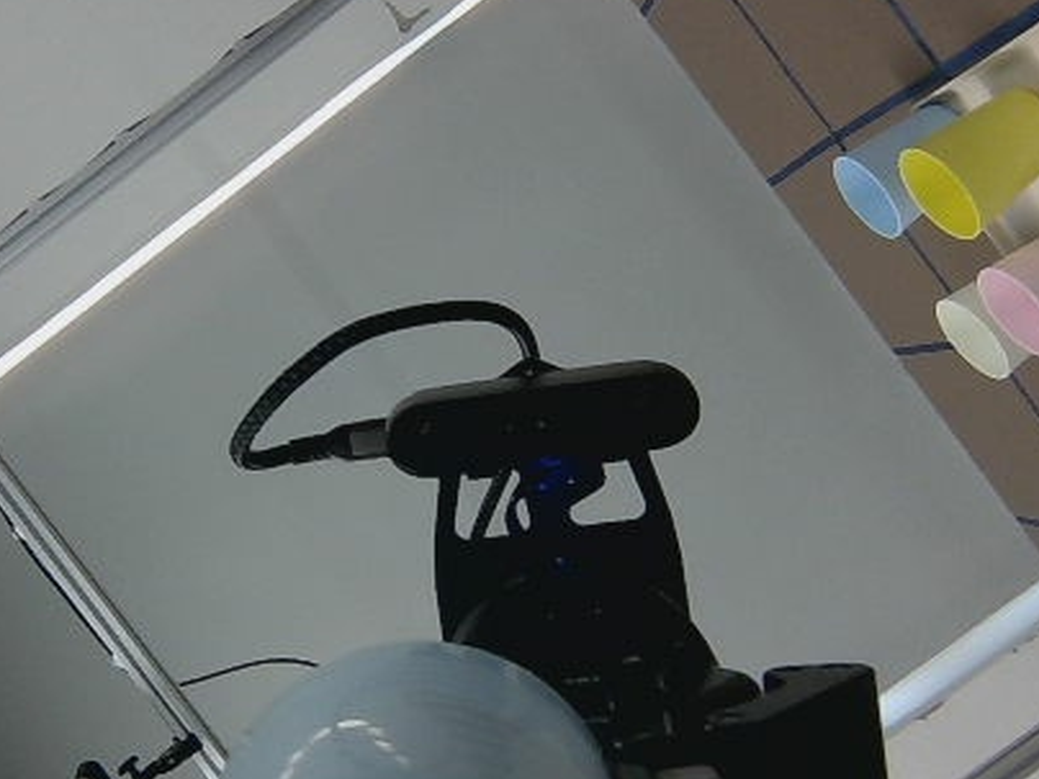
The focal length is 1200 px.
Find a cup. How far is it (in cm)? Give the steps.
Pixel: (965, 173)
Edges: (961, 115), (1013, 201)
Apparent size = √((1013 − 961)² + (201 − 115)²) = 100 px
Real size ≈ 6.7 cm
Depth = focal length × real size / apparent size = 1200 × 6.7 / 100 = 80.4 cm
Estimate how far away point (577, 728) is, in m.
0.202
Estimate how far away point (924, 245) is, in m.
1.094
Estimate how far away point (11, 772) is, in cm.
252.1
